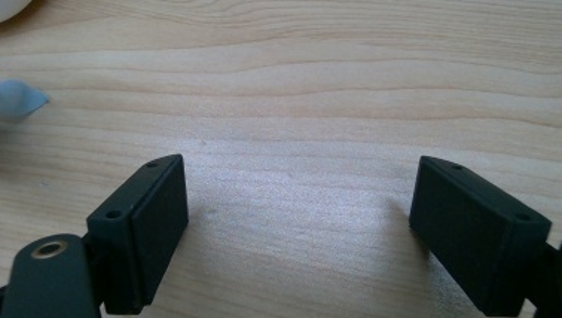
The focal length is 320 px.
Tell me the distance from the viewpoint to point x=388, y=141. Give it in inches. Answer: 4.7 inches
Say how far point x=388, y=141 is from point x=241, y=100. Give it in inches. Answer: 2.3 inches
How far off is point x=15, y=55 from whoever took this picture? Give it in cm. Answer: 13.6 centimetres
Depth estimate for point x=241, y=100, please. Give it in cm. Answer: 12.7 centimetres
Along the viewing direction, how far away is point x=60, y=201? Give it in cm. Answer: 10.4 centimetres
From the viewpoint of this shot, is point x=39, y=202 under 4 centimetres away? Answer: no
